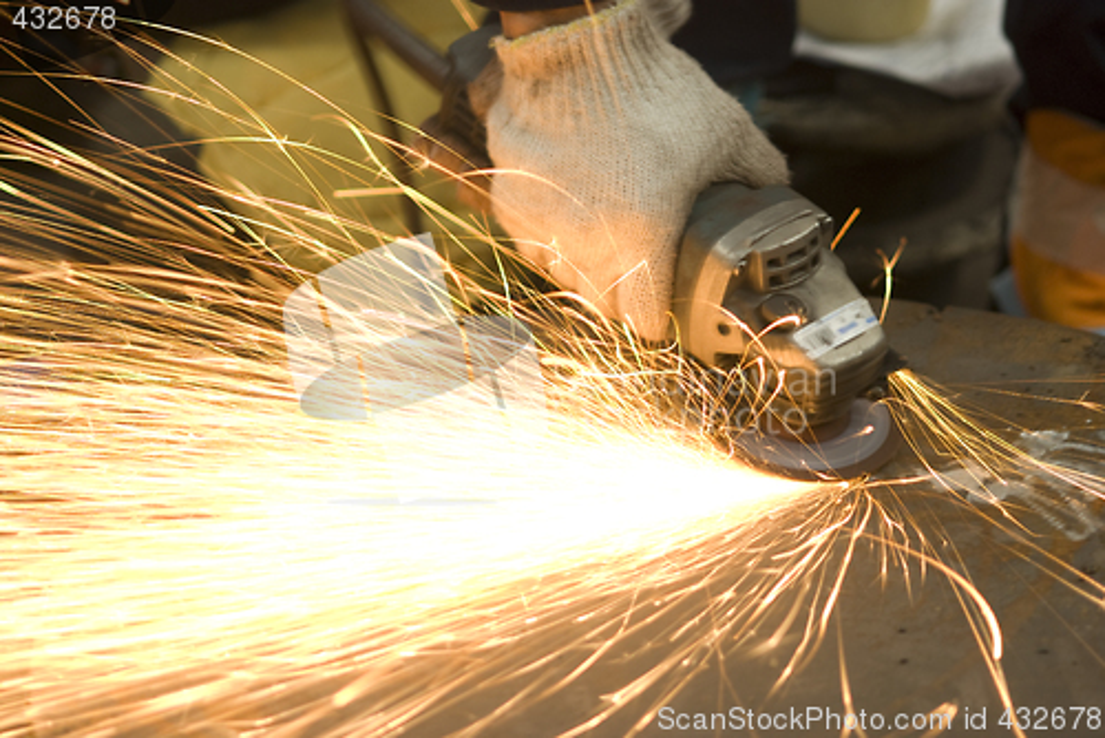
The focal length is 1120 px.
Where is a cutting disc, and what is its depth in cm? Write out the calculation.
Location: (827, 445)
Endpoints: (750, 458), (900, 434)
Size in the image = √((900 - 750)² + (458 - 434)²) = 152 px
Real size ≈ 9.3 cm
Distance = focal length × real size / size in the image = 1120 × 9.3 / 152 = 68.5 cm
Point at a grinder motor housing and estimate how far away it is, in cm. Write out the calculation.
Location: (774, 301)
Endpoints: (699, 195), (849, 407)
Size in the image = √((849 - 699)² + (407 - 195)²) = 260 px
Real size ≈ 14.4 cm
Distance = focal length × real size / size in the image = 1120 × 14.4 / 260 = 62.0 cm
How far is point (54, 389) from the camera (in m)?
0.75
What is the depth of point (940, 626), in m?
0.56
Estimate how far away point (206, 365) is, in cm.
78.4
